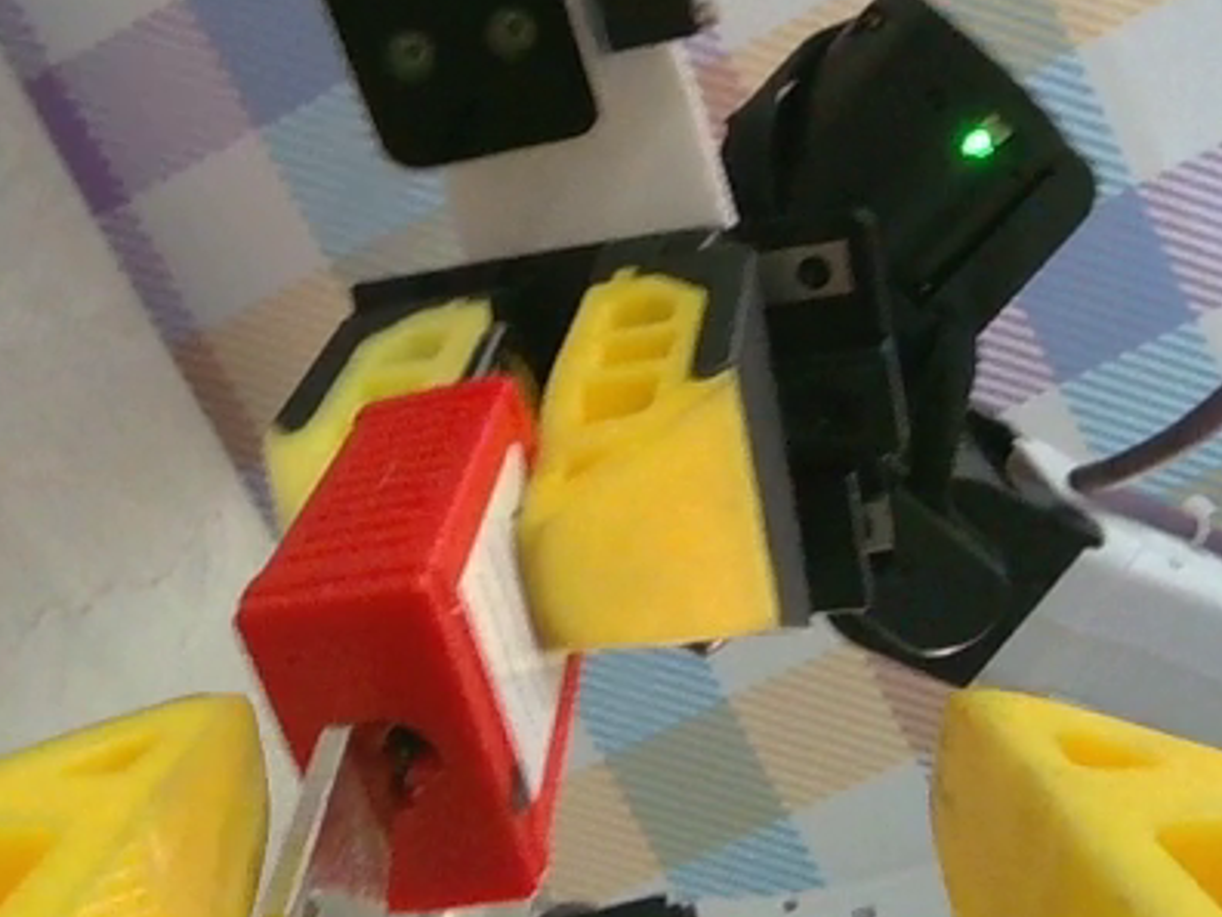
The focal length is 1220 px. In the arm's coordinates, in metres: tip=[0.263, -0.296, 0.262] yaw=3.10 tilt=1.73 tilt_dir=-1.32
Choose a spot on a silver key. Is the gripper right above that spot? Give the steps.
Silver key: pixel (322, 869)
Where the gripper would land: (319, 903)
Offset right in the picture ~ -0.001 m
Offset up in the picture ~ 0.003 m
Picture right, in the arm's axes = (cos(yaw), sin(yaw)) = (cos(3.10), sin(3.10)) = (-0.999, 0.042)
Picture up, in the arm's axes = (-sin(yaw), cos(yaw)) = (-0.042, -0.999)
Move = offset right * picture right + offset up * picture up = -0.001 * (-0.999, 0.042) + 0.003 * (-0.042, -0.999) = (0.001, -0.003) m
Target = tip + move = (0.263, -0.296) + (0.001, -0.003) = (0.264, -0.299) m
Distance to move = sqrt(0.001**2 + (-0.003)**2) = 0.003 m
Lined up (within 0.02 m)? 0.003 < 0.02, so yes
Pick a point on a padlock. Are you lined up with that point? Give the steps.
Padlock: pixel (405, 609)
Where the gripper would land: (319, 903)
Offset right in the picture ~ -0.014 m (as if seen from straight overhead; perspective puts the point's pixel right of the landing spot)
Offset up in the picture ~ 0.015 m
Picture right, in the arm's axes = (cos(yaw), sin(yaw)) = (cos(3.10), sin(3.10)) = (-0.999, 0.042)
Picture up, in the arm's axes = (-sin(yaw), cos(yaw)) = (-0.042, -0.999)
Move = offset right * picture right + offset up * picture up = -0.014 * (-0.999, 0.042) + 0.015 * (-0.042, -0.999) = (0.013, -0.016) m
Target = tip + move = (0.263, -0.296) + (0.013, -0.016) = (0.276, -0.312) m
Distance to move = sqrt(0.013**2 + (-0.016)**2) = 0.021 m
Lined up (within 0.02 m)? 0.021 >= 0.02, so no
